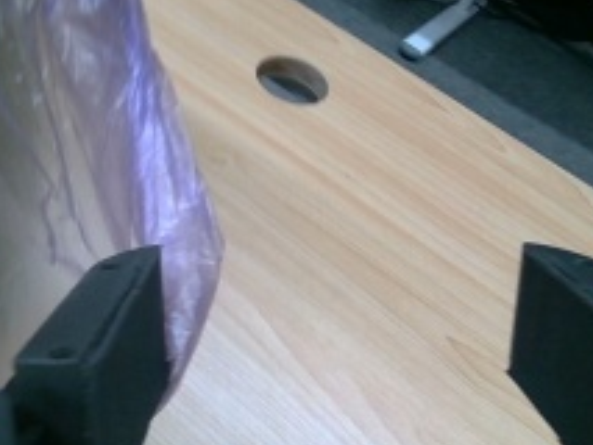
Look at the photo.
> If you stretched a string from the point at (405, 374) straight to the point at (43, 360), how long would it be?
24.4 cm
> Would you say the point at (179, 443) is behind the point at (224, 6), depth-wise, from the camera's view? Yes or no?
no
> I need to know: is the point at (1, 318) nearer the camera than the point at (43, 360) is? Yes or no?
no
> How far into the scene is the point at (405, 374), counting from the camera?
28.8 cm
